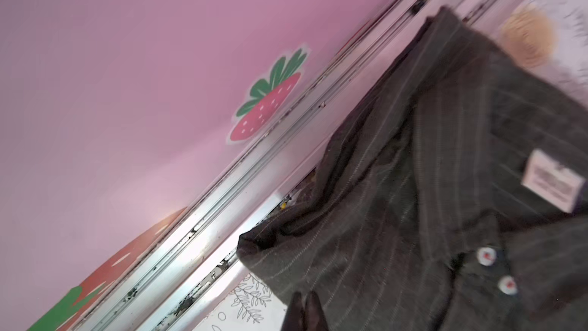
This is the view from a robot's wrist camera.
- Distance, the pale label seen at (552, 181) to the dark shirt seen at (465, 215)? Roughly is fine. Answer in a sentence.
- The vector from the pale label to the dark shirt has a length of 55 mm.
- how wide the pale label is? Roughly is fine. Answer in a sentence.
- A grasp on the pale label requires a jaw opening of about 22 mm.
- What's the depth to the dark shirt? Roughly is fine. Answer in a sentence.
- The dark shirt has a depth from the camera of 148 mm.
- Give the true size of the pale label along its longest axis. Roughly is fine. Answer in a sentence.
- The longest side of the pale label is approximately 35 mm.
